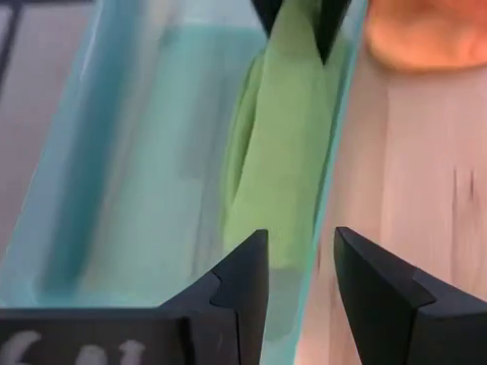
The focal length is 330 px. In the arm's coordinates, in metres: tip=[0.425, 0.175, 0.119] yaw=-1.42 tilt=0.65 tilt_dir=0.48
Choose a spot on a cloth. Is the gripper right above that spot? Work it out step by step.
Cloth: at (429, 34)
Spot straight below the gripper: (326, 258)
Error right in the image ≈ 0.080 m
Error up in the image ≈ 0.152 m
Image right, in the arm's axes = (cos(yaw), sin(yaw)) = (cos(-1.42), sin(-1.42)) = (0.150, -0.989)
Image up, in the arm's axes = (-sin(yaw), cos(yaw)) = (0.989, 0.150)
Move = error right * image right + error up * image up = 0.080 * (0.150, -0.989) + 0.152 * (0.989, 0.150) = (0.162, -0.056) m
Goal = tip + move = (0.425, 0.175) + (0.162, -0.056) = (0.587, 0.119) m
Length of the move = sqrt(0.162^2 + (-0.056)^2) = 0.171 m
Lined up (within 0.02 m)? 0.171 >= 0.02, so no
